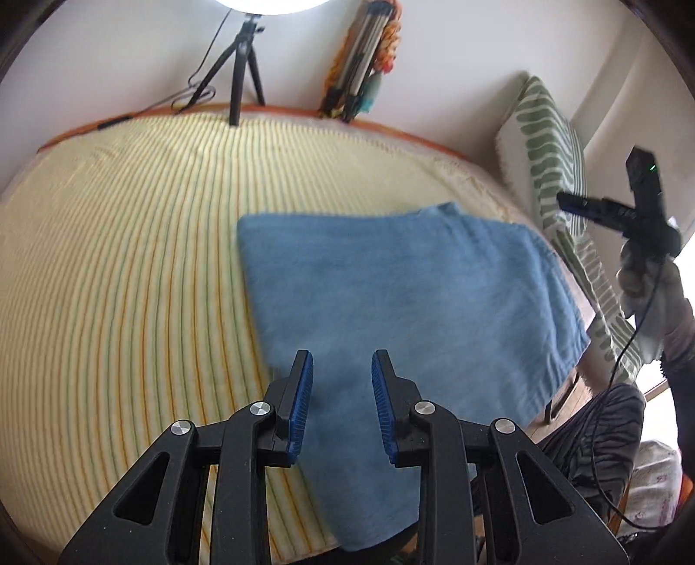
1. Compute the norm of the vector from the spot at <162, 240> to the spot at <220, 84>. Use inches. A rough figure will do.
13 inches
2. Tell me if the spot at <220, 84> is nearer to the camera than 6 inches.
no
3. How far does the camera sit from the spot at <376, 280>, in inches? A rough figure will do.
8 inches
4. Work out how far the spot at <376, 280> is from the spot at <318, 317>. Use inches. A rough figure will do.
2 inches
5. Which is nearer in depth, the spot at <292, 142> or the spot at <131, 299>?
the spot at <131, 299>
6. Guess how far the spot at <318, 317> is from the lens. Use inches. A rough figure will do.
7 inches
